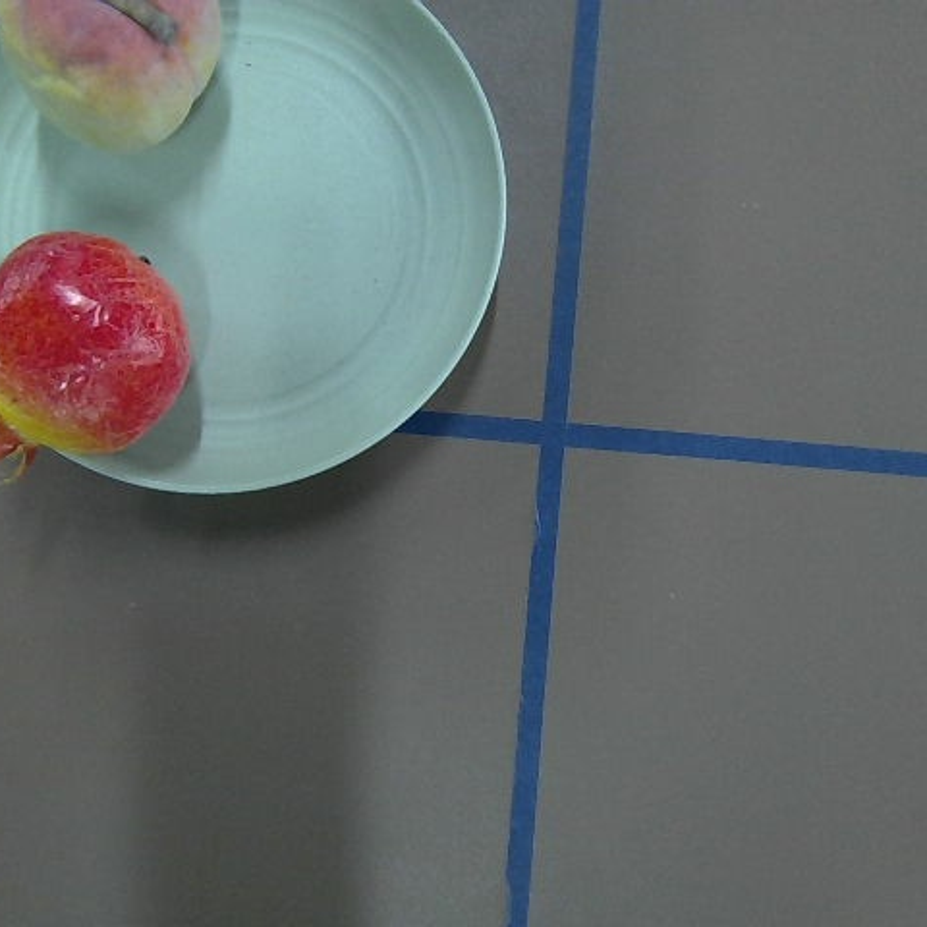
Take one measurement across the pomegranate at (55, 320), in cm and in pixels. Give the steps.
Real size ≈ 7.7 cm
Edges: (34, 238), (91, 453)
Apparent size = √((91 − 34)² + (453 − 238)²) = 222 px
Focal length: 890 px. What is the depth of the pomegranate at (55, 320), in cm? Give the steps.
Depth = focal length × real size / apparent size = 890 × 7.7 / 222 = 30.9 cm
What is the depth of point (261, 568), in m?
0.38
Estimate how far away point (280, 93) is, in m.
0.38
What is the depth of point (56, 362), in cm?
30.1
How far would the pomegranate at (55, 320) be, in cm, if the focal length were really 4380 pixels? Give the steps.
Depth = focal length × real size / apparent size = 4380 × 7.7 / 222 = 151.9 cm
